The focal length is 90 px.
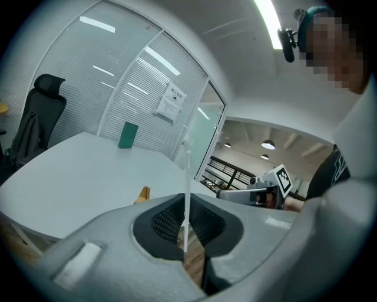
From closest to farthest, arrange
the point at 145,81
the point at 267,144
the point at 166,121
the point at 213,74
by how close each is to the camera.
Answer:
the point at 145,81 < the point at 166,121 < the point at 213,74 < the point at 267,144

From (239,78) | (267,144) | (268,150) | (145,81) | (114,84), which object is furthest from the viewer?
(268,150)

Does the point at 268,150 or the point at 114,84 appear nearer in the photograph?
the point at 114,84

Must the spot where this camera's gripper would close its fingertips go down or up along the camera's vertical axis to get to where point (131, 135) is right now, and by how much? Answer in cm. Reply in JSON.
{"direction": "up", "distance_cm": 19.8}

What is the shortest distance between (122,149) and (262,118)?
8.227 ft

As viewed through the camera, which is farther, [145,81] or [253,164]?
[253,164]

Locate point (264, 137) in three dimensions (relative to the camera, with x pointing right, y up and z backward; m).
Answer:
(4.173, 0.673, -3.906)

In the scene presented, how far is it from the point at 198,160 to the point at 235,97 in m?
2.035

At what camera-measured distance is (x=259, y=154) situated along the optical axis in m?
4.431

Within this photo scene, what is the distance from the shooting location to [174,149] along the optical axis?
145.9cm

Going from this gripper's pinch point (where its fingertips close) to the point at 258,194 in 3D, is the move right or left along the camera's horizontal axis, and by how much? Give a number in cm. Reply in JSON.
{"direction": "right", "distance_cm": 13.8}

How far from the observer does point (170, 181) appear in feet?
1.901

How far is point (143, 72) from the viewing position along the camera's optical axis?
0.804m

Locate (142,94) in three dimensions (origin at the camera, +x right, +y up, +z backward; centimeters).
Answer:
(-54.1, 66.3, -89.5)

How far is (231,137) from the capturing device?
5.243 m

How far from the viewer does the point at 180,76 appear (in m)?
1.109

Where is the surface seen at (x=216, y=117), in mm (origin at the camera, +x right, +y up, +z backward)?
(714, 819, -2067)

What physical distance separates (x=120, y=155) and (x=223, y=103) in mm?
2413

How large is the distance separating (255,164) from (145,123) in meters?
5.834

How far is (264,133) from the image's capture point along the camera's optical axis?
12.412 ft

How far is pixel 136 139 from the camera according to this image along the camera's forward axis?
102.2cm

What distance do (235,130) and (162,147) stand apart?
4923mm

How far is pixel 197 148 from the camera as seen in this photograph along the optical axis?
195.9cm

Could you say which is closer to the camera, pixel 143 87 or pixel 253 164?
pixel 143 87

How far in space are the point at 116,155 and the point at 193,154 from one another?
5.046 ft

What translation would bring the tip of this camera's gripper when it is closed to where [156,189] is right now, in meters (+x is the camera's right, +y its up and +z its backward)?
(-0.171, -0.154, -0.328)

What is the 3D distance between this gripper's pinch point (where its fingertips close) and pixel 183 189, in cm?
48.4
